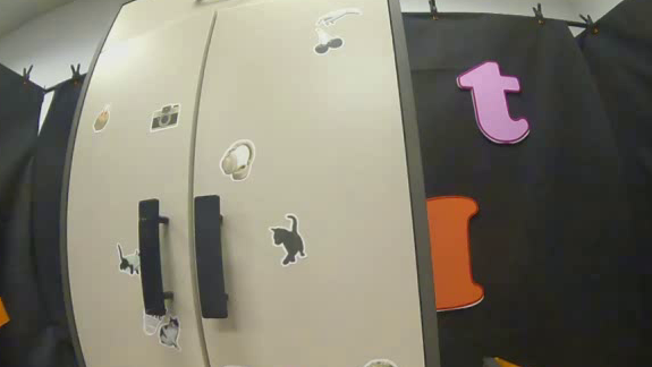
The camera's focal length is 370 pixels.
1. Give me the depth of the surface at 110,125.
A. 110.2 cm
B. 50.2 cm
B
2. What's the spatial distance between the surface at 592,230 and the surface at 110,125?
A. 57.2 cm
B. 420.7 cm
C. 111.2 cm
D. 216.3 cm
C
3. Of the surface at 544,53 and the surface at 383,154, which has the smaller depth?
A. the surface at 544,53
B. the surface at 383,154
B
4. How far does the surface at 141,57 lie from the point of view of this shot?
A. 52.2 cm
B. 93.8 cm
A
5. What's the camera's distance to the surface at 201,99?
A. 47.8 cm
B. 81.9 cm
A
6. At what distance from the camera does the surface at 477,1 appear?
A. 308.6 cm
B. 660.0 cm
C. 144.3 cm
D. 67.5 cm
C
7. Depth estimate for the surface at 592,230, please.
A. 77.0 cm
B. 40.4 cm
A
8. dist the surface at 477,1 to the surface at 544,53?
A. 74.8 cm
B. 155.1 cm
A
